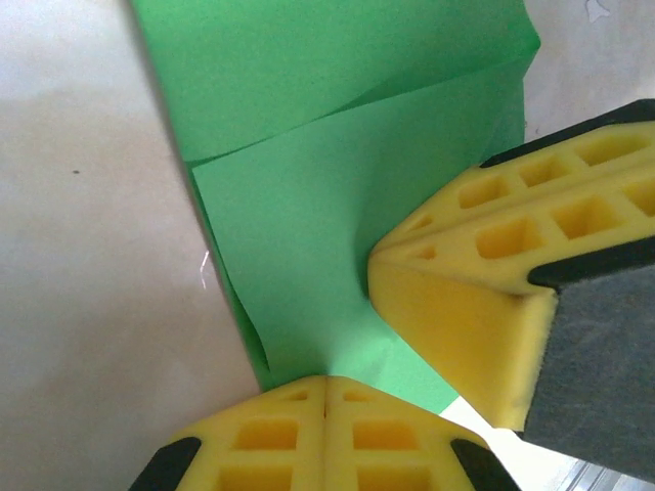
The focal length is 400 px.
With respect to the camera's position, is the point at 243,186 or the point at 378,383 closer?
the point at 243,186

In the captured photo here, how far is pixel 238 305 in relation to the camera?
77 mm

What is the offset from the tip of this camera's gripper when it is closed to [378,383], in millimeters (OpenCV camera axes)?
(14, 0, 10)

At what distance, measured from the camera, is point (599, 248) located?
0.058m

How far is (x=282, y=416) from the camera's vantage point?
72mm

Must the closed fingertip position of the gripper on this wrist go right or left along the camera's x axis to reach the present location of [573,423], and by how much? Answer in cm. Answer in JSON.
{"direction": "right", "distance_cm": 4.3}

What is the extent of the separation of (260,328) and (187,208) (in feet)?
0.091

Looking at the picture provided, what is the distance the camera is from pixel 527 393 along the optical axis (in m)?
0.067

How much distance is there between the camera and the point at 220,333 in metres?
0.076

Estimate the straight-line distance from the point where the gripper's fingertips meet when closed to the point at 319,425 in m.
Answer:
0.025

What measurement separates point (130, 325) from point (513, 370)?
0.063 m

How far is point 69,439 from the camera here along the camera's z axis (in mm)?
64

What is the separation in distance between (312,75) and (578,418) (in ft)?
0.251

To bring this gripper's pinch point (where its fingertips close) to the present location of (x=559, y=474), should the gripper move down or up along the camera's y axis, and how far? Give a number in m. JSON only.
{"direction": "down", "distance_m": 0.079}

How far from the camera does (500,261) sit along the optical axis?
6.6cm

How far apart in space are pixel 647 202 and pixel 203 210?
74mm

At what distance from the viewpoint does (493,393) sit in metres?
0.070

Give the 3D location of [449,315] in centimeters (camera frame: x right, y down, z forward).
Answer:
(2.3, 1.2, 7.2)

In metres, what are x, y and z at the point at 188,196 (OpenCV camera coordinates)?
(-0.022, -0.009, 0.067)

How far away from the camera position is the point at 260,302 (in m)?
0.079

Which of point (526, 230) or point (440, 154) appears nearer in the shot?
point (526, 230)

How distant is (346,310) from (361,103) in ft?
0.147

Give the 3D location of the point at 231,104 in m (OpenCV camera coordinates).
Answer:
(-0.015, -0.024, 0.068)

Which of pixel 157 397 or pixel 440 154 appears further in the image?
pixel 440 154
